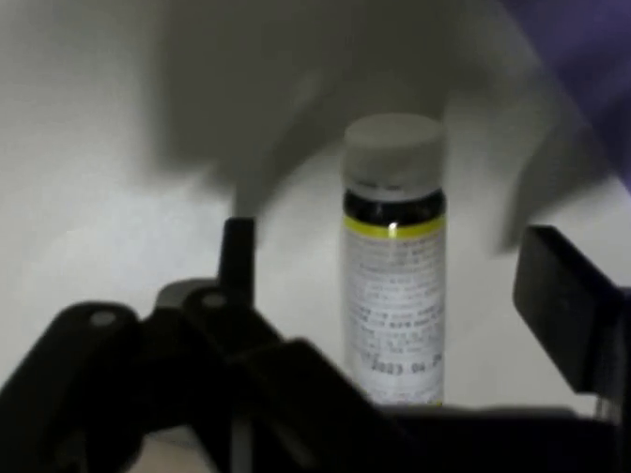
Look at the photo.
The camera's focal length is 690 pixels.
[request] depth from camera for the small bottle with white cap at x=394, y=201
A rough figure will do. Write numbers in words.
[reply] fifteen centimetres
